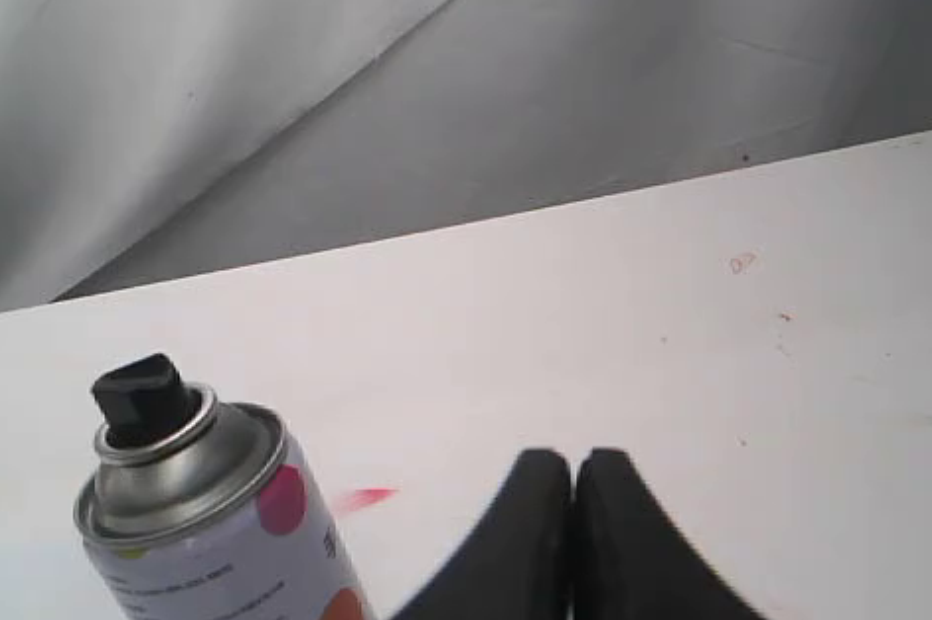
how far is the spray can at pixel 228,567 off the gripper centerline, left or right? Answer: left 3.4 in
What's the along-axis gap between the gripper tips and the spray can at pixel 228,567? Answer: 4.5 in
